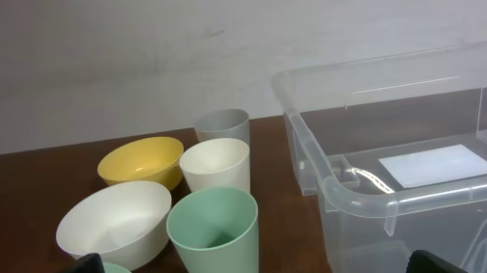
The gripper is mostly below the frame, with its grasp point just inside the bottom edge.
### How far is the container near (450,110) laterally from where the fingertips are? Answer in inches. Count right as positive.
10.5

### Should you shift left or right to be lined up with the green cup near (213,228)?
left

### How far from the camera would you say the container near (450,110) is? Answer in inches.
17.2

